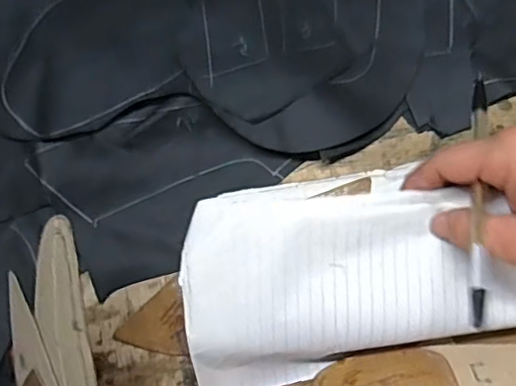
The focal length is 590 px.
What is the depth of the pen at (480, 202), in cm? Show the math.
Opposite edges: (480, 75), (478, 328)
True span across the view ≈ 12.2 cm
Span in the image = √((480 - 478)² + (328 - 75)²) = 253 px
Distance = focal length × true span / span in the image = 590 × 12.2 / 253 = 28.5 cm
